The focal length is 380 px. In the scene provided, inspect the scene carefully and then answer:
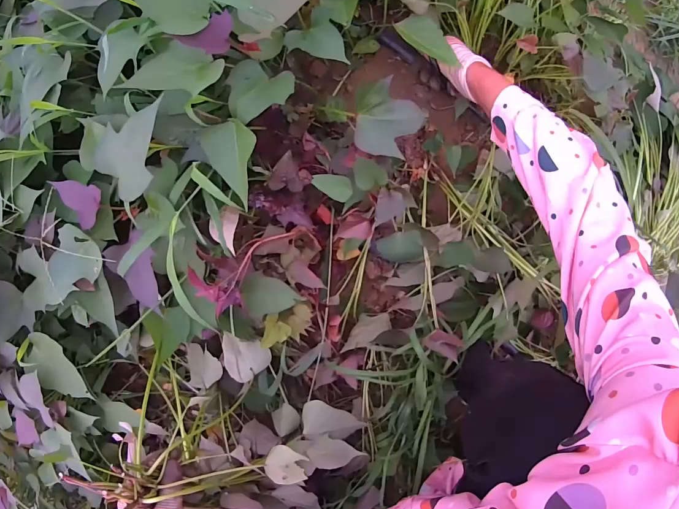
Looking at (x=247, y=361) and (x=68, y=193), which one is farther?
(x=247, y=361)

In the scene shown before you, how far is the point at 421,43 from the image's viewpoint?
0.40 meters

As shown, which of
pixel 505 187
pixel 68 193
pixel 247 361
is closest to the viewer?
pixel 68 193

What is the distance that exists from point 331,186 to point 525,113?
23.0 centimetres

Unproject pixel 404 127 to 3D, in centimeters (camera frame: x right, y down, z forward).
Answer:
(6.5, -12.6, 35.7)

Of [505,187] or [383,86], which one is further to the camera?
[505,187]

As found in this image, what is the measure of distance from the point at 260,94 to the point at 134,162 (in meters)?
0.14

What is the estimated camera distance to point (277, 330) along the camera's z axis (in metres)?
0.45

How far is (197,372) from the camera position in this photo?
55.5 centimetres

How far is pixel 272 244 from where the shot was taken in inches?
17.35

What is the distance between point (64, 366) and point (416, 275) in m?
0.53

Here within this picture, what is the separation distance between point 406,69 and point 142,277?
478 millimetres

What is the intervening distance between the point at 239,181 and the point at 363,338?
1.024 ft

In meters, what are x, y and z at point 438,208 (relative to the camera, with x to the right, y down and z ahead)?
(0.158, -0.073, 0.583)

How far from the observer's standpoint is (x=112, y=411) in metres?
0.42

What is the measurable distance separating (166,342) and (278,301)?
14.9 cm

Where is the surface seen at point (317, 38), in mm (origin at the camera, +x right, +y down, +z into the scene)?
(-20, -237, 364)

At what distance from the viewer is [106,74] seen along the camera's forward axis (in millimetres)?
333

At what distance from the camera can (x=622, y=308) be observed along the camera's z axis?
0.20 meters

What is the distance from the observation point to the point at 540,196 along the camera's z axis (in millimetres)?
336

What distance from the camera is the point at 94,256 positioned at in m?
0.35

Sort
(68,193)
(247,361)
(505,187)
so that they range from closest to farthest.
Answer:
1. (68,193)
2. (247,361)
3. (505,187)

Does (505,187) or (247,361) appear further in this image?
(505,187)
